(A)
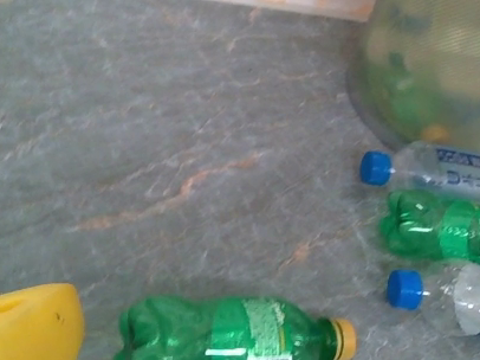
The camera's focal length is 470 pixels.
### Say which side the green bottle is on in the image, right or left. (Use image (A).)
Right

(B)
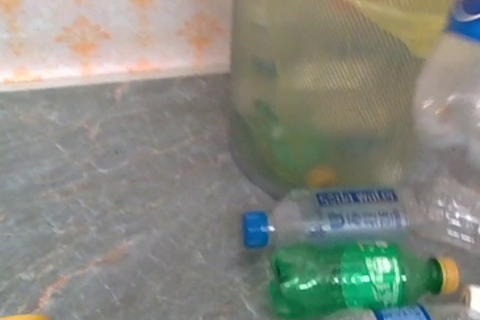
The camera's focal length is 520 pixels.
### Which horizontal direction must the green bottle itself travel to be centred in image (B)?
Left

